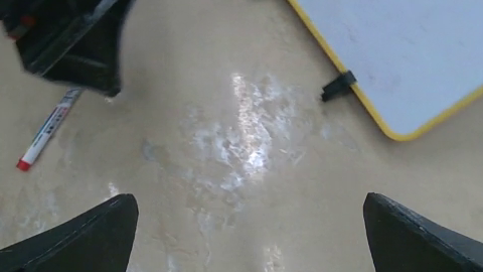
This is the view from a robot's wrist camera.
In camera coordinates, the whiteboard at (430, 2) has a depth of 34.1 centimetres.
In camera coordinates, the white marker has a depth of 35.9 centimetres.
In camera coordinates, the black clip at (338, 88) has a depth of 36.6 centimetres.
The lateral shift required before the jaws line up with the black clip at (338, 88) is 8.0 centimetres to the right.
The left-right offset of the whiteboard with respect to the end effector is 15.4 centimetres to the right.
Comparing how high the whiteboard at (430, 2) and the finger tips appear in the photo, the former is higher.
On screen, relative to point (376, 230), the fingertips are higher.
